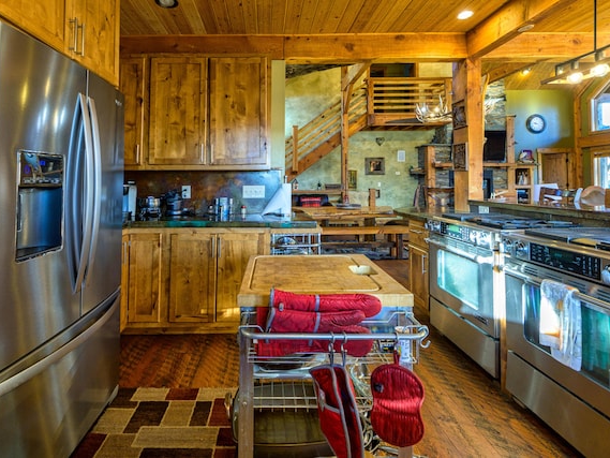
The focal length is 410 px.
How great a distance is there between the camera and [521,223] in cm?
252

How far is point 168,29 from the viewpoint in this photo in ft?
12.0

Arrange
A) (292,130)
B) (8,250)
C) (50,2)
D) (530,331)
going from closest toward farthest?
(8,250)
(50,2)
(530,331)
(292,130)

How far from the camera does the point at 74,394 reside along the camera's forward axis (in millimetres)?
1742

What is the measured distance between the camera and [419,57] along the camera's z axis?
3.77 meters

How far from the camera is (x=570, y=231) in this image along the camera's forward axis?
212 centimetres

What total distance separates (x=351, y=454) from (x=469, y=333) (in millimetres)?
2034

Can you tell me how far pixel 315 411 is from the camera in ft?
5.70

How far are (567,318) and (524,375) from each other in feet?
1.83

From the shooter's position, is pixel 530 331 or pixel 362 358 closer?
pixel 362 358

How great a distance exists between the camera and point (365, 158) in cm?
1179

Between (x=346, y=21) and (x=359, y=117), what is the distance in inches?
291

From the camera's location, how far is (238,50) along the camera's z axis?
12.5 feet

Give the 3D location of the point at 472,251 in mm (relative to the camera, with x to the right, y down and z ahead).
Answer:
(1104, 149, 2633)

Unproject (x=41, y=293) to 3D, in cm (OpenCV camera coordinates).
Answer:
(-93, 23, 147)

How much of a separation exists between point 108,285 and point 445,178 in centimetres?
1048

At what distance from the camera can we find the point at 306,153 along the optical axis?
10639mm

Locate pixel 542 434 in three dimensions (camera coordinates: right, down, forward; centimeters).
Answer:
(118, 102, 196)

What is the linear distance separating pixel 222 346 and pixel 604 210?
2774 millimetres

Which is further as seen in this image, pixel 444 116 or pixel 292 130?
pixel 292 130

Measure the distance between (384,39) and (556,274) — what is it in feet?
9.12

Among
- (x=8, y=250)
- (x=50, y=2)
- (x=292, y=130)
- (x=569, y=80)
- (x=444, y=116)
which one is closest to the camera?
(x=8, y=250)

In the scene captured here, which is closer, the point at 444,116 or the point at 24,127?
the point at 24,127
